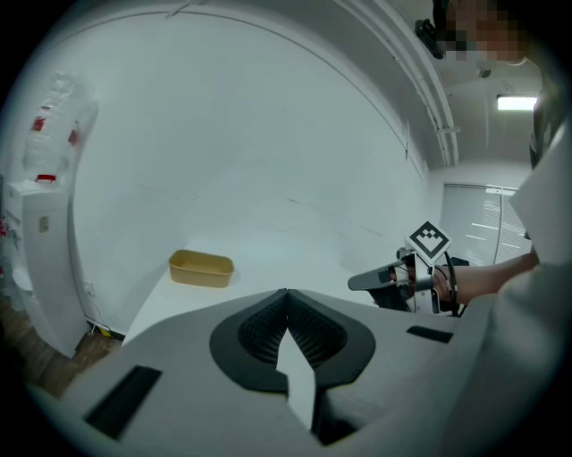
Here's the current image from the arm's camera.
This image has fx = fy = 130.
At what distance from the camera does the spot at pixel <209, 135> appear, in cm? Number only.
46.7
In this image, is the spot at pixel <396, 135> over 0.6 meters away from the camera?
Yep
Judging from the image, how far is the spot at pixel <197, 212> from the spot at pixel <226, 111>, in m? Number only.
0.485
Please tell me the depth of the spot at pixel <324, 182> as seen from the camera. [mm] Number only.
756
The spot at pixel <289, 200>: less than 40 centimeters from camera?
Nope
